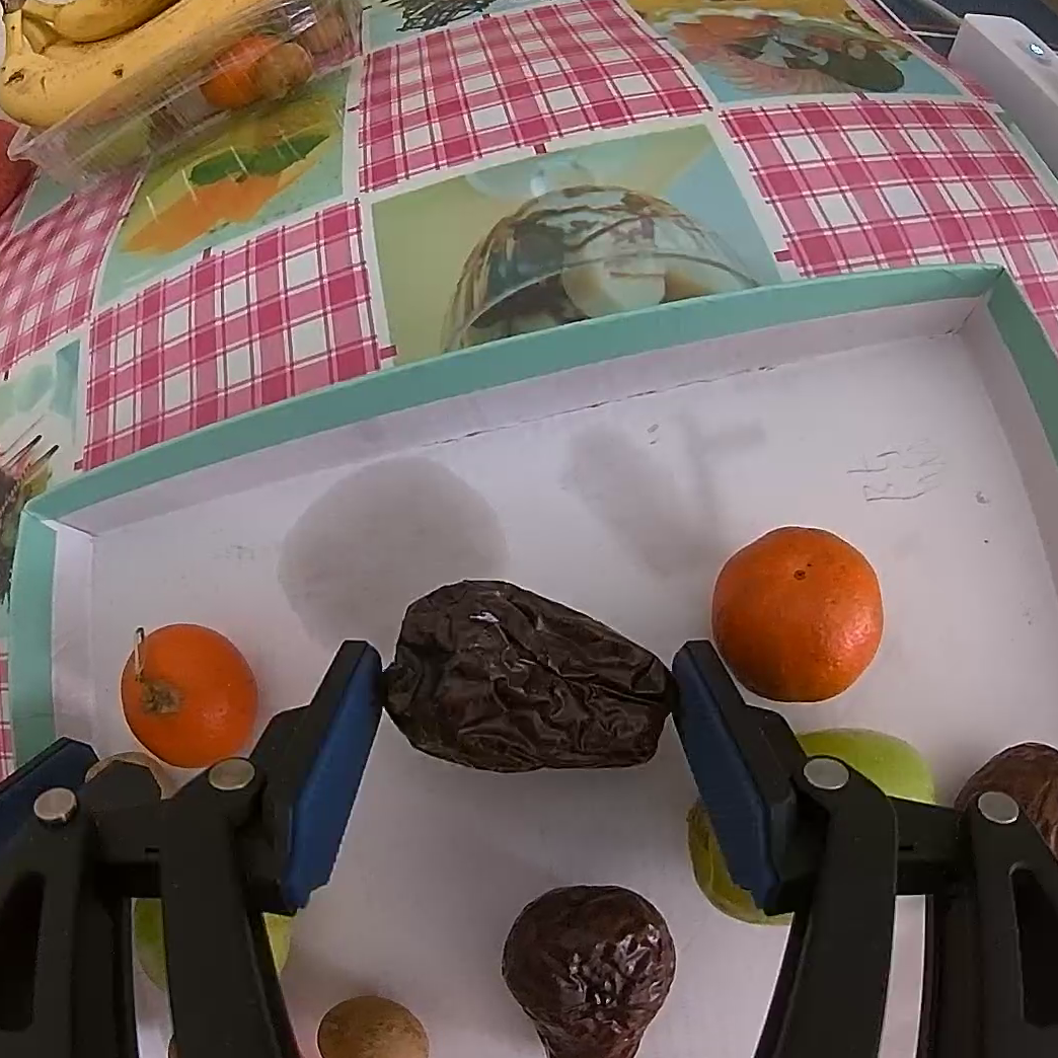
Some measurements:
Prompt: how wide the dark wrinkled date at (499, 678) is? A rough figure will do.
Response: 33 mm

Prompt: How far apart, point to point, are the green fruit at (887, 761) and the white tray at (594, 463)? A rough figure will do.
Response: 95 mm

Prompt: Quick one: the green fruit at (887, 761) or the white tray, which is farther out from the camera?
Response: the white tray

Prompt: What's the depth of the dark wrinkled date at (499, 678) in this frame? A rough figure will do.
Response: 104 mm

